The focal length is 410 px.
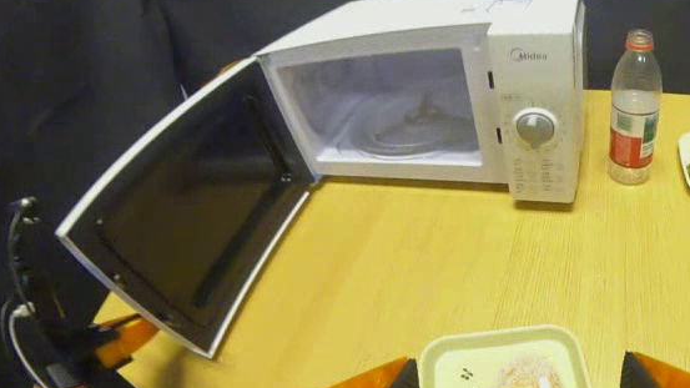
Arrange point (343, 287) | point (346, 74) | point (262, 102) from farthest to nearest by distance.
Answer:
point (346, 74) > point (262, 102) > point (343, 287)

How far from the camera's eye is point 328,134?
0.638 m

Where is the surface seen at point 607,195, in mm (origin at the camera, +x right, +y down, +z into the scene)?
(306, 1, 399)

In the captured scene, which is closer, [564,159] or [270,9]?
[564,159]

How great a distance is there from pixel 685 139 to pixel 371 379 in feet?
1.753

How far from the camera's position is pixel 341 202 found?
1.914 ft

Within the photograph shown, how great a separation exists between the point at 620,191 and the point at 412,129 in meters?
0.317

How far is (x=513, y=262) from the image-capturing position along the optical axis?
0.386m

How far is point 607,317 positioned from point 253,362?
38.0 cm

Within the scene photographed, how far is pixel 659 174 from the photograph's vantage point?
1.257ft

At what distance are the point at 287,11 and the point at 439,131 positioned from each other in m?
0.574

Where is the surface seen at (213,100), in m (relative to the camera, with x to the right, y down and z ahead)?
(-0.168, -0.121, 0.458)

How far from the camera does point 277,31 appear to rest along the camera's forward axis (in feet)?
2.990

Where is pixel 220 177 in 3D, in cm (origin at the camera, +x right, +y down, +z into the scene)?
(-16.1, -2.2, 48.8)

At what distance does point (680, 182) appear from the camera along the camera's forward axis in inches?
14.03

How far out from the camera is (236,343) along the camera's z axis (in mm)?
450

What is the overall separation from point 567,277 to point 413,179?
0.916 ft

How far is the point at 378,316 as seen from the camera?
40.3 cm

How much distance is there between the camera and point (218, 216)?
1.596 ft

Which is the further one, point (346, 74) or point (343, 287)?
point (346, 74)

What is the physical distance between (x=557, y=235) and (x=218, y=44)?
0.980m

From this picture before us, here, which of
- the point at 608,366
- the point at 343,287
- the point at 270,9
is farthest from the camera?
the point at 270,9

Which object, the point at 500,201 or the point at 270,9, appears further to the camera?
the point at 270,9
